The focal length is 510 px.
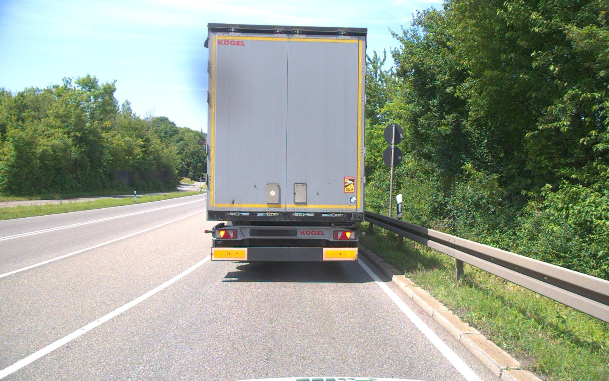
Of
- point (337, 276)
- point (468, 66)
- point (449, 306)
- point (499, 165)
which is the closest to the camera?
point (449, 306)

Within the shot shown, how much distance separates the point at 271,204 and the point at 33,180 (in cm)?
4191

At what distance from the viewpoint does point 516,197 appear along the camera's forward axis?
1421cm

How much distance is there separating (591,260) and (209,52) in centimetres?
691

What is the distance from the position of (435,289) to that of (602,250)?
2819 mm

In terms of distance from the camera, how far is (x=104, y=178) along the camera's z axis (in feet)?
204

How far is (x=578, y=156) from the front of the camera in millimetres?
11075

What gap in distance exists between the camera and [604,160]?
941cm

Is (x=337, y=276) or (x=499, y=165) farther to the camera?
(x=499, y=165)

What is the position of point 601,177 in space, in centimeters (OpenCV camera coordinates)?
(520, -16, 912)

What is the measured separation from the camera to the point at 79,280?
822 centimetres

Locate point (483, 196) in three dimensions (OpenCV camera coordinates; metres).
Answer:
(4.75, 0.24, 13.94)

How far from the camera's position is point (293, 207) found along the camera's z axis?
26.7 ft

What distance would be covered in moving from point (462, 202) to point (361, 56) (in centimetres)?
753

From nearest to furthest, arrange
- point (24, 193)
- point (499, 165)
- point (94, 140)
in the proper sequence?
point (499, 165) → point (24, 193) → point (94, 140)

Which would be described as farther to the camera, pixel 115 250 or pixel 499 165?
pixel 499 165

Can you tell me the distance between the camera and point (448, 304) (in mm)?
6397

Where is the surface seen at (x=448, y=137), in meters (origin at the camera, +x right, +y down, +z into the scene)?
(4.23, -1.43, 15.59)

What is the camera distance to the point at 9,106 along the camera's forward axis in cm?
6747

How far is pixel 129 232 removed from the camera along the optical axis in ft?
53.5

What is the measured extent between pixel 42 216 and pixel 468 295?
932 inches

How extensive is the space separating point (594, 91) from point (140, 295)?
8.10 metres

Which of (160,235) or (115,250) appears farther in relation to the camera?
(160,235)
